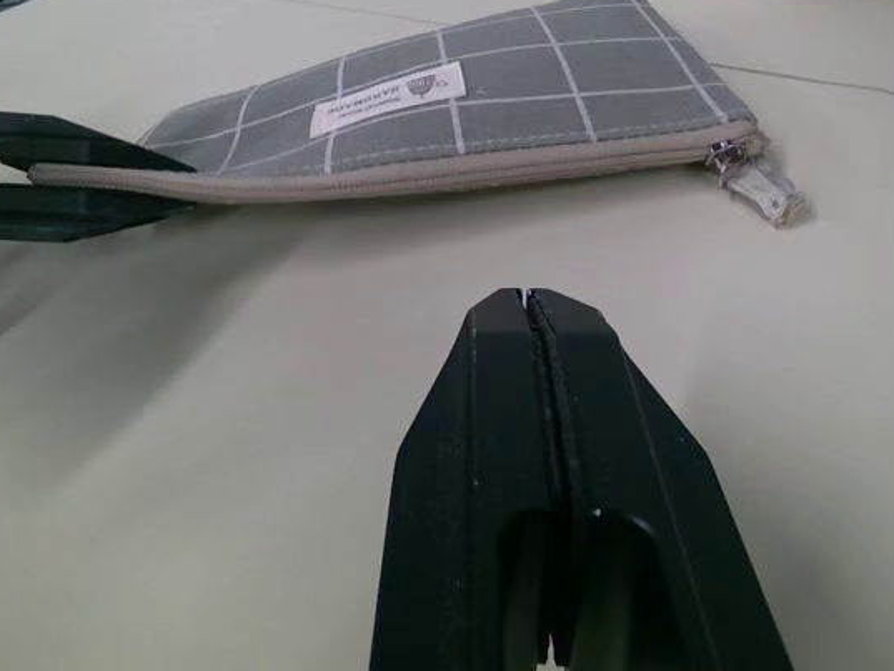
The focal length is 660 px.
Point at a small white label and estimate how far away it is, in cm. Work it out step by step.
Pixel: (438, 84)
Edges: (311, 120), (463, 77)
Span in pixels = √((463 − 311)² + (120 − 77)²) = 158 px
Physical span ≈ 5.6 cm
Depth = focal length × physical span / span in pixels = 660 × 5.6 / 158 = 23.4 cm
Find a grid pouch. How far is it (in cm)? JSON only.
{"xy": [580, 87], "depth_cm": 21.7}
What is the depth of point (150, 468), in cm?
16.2
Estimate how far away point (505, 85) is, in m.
0.223
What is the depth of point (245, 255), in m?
0.219
